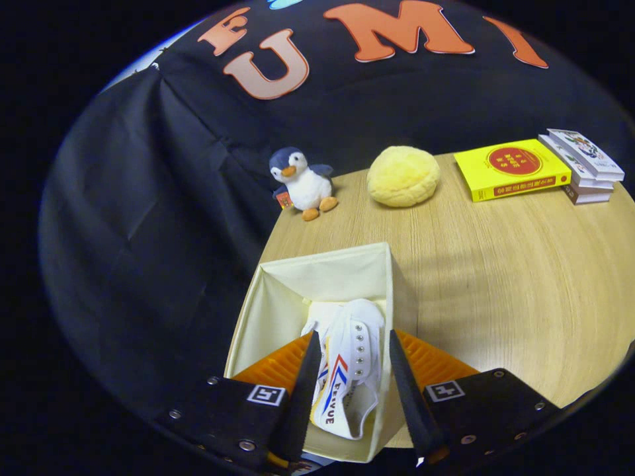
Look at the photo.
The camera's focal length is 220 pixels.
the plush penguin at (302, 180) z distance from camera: 53.1 centimetres
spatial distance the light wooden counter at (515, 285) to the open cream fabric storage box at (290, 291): 36.8 centimetres
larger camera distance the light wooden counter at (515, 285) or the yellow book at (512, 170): The yellow book
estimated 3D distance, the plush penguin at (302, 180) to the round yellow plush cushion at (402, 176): 25.1 centimetres
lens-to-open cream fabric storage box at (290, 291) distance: 33.0 centimetres
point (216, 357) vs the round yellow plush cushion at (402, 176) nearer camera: The round yellow plush cushion at (402, 176)
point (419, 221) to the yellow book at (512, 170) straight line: 26.4 centimetres
